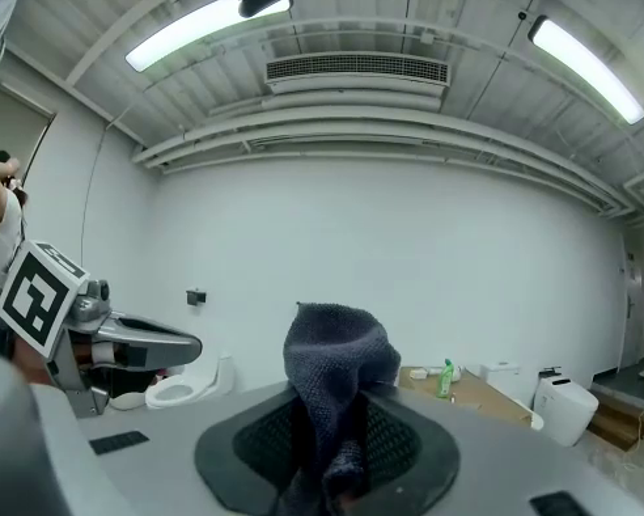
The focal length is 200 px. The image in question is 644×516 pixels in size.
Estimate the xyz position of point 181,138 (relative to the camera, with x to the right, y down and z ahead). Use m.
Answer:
(-1.331, -1.162, 1.553)

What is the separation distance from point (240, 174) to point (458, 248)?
2141 mm

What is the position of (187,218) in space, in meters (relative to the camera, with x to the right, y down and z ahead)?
(-1.431, -0.452, 1.915)

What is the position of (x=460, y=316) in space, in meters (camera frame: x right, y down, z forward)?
(1.119, 0.452, 1.346)

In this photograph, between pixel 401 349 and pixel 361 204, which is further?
pixel 361 204

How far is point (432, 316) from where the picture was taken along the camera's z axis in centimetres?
138.5

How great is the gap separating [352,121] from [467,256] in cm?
143.5

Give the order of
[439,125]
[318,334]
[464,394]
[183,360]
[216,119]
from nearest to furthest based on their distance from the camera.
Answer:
[318,334], [183,360], [464,394], [439,125], [216,119]

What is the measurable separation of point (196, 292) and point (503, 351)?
2.82 meters

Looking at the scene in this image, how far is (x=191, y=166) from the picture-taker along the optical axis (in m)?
1.97

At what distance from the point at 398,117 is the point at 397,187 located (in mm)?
574

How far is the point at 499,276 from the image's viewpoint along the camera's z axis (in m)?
1.34

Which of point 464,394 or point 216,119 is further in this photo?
point 216,119

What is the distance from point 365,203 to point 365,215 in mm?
107

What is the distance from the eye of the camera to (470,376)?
1.09 m

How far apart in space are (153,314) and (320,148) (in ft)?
8.09

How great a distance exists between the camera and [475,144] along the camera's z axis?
125.5 centimetres

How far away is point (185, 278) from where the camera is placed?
1794 millimetres

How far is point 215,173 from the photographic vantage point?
76.87 inches

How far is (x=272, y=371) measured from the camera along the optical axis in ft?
4.92

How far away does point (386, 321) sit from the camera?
56.51 inches

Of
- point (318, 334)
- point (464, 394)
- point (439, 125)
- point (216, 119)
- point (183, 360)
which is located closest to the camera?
point (318, 334)
